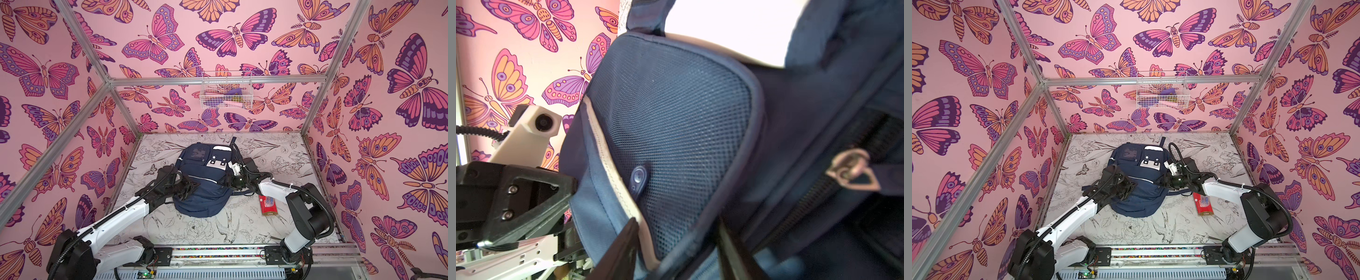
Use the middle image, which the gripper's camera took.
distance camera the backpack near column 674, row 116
The camera is separated from the backpack near column 674, row 116 by 10.0 centimeters.

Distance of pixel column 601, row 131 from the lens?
From where the picture was taken, pixel column 601, row 131 is about 15.7 centimeters away.

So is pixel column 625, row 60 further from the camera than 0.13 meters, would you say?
yes

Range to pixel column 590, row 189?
Measured from the camera, pixel column 590, row 189 is 13.8 centimeters away.

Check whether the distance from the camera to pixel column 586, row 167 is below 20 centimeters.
yes

